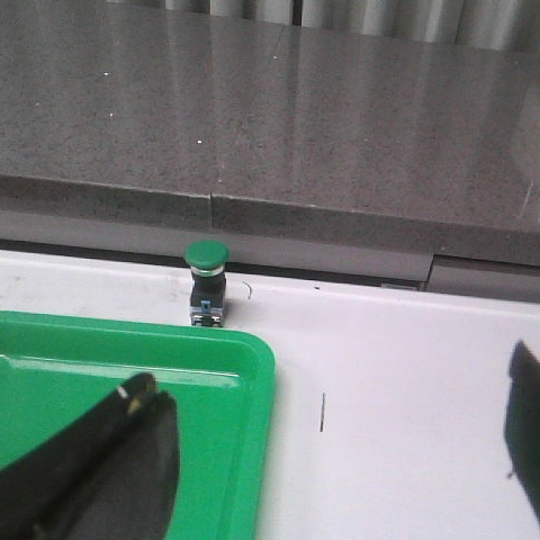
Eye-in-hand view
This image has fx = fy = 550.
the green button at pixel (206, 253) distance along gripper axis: 13.9 in
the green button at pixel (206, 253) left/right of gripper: Left
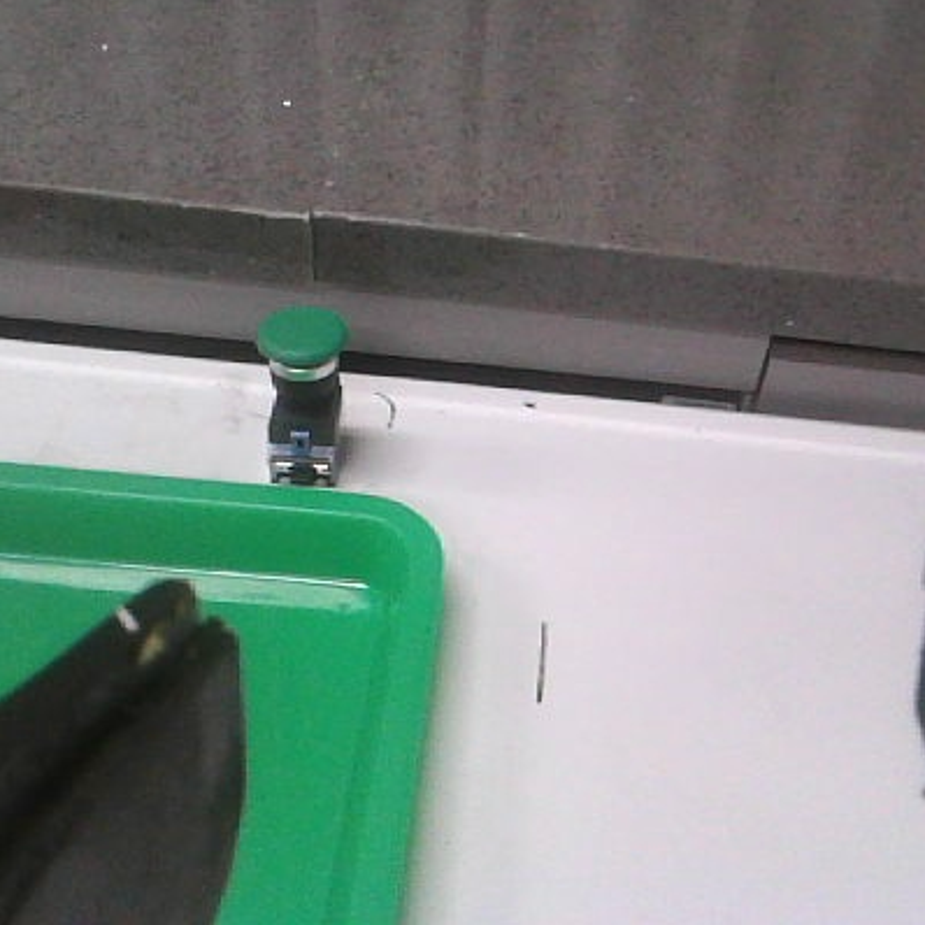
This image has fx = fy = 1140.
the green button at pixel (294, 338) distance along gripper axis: 13.8 in
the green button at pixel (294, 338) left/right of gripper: Left
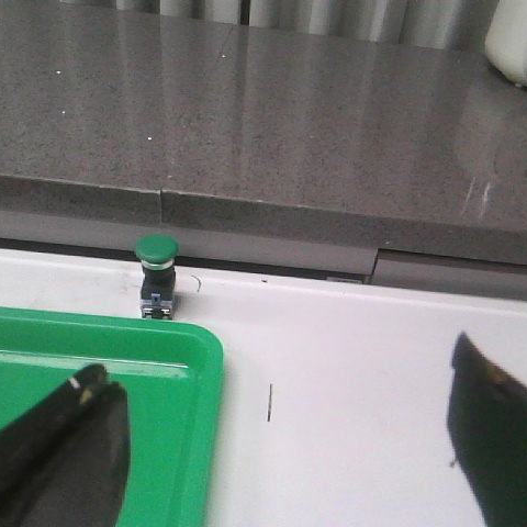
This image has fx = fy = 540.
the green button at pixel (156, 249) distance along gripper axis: 13.8 in
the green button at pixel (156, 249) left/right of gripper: Left
